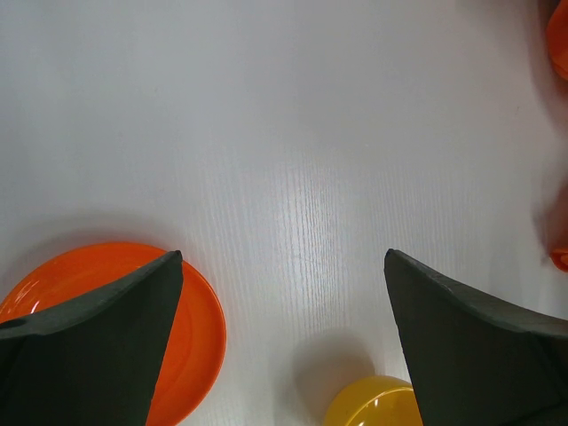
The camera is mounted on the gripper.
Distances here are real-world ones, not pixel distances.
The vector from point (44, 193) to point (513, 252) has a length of 446 mm.
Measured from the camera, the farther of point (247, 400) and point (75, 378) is point (247, 400).
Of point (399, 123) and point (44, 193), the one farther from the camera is point (399, 123).
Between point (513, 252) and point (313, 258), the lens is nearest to point (313, 258).
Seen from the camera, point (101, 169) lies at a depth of 240 mm.
